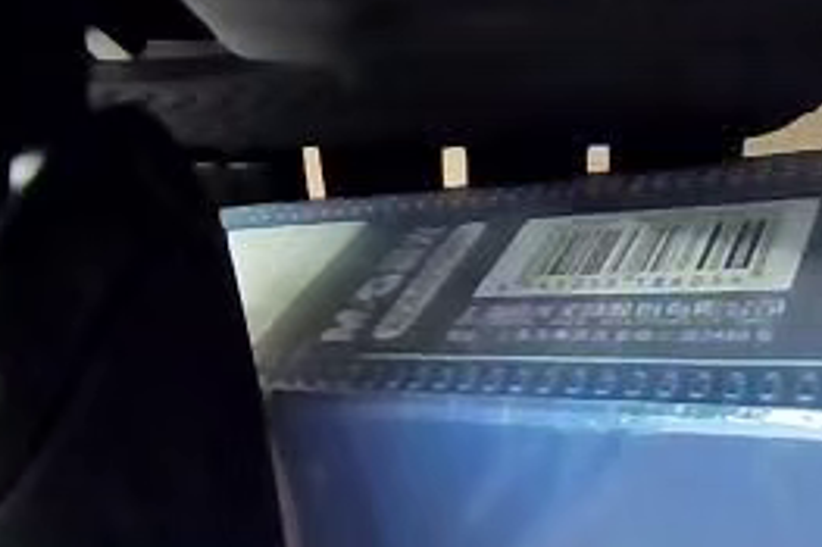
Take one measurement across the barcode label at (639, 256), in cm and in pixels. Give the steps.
Real span ~ 2.7 cm
Opposite edges: (493, 268), (808, 244)
Apparent span = sqrt((808 - 493)**2 + (268 - 244)**2) = 316 px
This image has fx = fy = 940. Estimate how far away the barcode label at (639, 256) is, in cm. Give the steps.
Distance = focal length * real span / apparent span = 940 * 2.7 / 316 = 8.0 cm
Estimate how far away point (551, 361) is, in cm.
7.6
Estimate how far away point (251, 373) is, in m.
0.07
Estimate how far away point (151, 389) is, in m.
0.06
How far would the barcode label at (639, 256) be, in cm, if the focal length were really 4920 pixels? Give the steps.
Distance = focal length * real span / apparent span = 4920 * 2.7 / 316 = 42.0 cm
